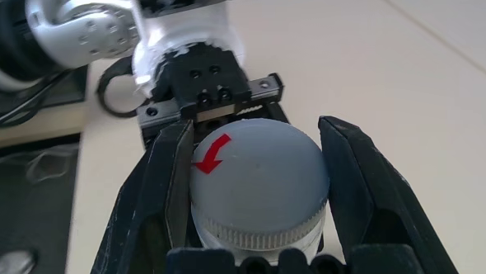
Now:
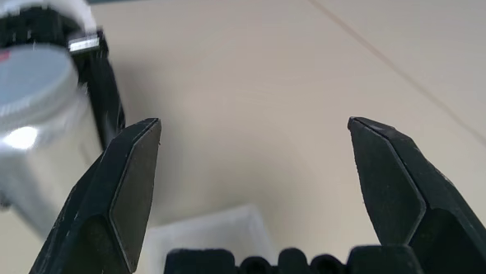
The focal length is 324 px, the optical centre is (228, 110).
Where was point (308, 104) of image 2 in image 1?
[408, 127]
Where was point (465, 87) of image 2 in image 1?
out of view
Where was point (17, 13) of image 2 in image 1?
[184, 50]
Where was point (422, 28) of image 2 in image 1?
out of view
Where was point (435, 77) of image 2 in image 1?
out of view
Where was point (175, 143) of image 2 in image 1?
hidden
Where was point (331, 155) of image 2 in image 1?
[446, 190]
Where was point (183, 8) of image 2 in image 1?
[252, 14]
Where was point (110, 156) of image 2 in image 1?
on the gripper
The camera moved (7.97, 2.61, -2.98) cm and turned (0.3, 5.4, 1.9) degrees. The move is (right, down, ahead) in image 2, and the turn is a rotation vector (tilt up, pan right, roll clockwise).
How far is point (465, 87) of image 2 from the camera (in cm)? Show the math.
In image 1: out of view, so can't triangulate
Depth by eye ≈ 49.9 cm
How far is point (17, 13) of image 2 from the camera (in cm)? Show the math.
In image 1: (184, 50)
Lens distortion: small
With the camera's turn undone = (184, 50) rotated by (-0.3, -5.4, -1.9) degrees = (150, 53)
Parallax in x = 150 - 17 = 133 px
Pixels from centre = 150 - 228 = -78 px
Depth = (focal length * move right - pixels from centre * move ahead) / parallax = (324 * 7.97 - (-78) * (-2.98)) / 133 = (2582.28 - 232.44) / 133 = 2349.84 / 133 = 17.7 cm
